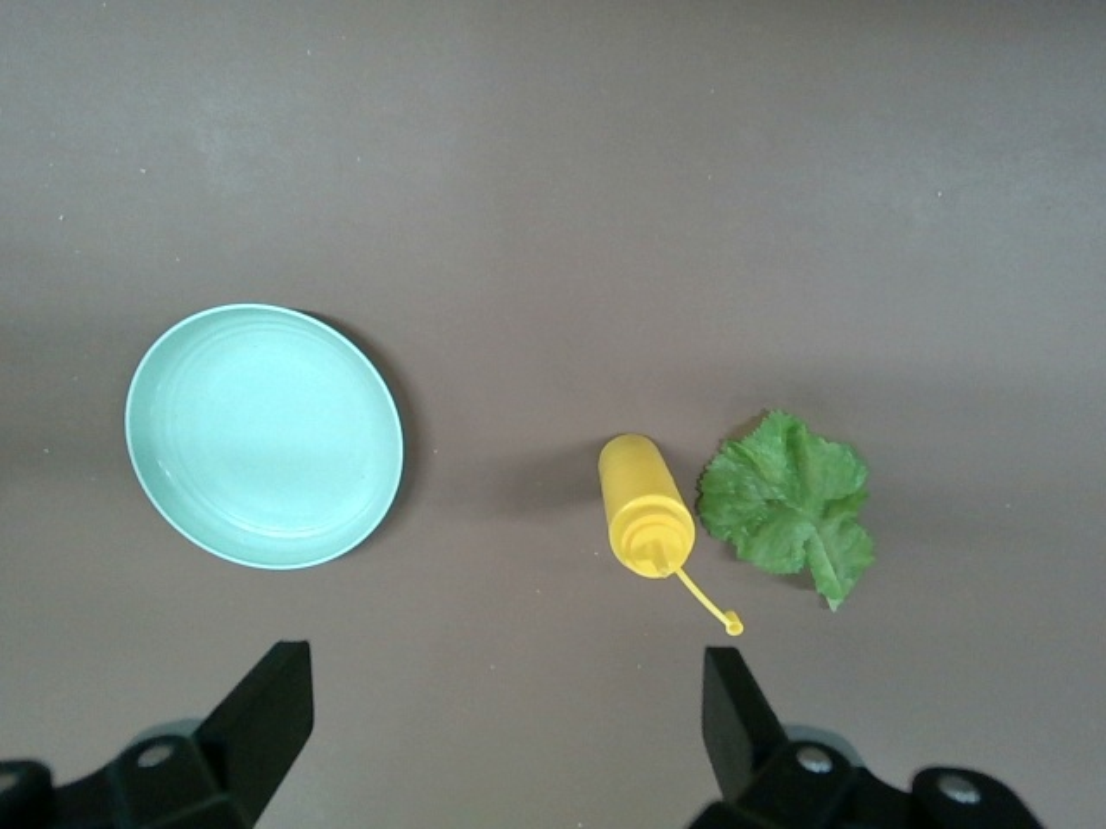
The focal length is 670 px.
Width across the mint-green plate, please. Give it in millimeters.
About 197 millimeters

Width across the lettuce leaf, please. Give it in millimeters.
About 143 millimeters

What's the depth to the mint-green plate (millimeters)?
About 493 millimeters

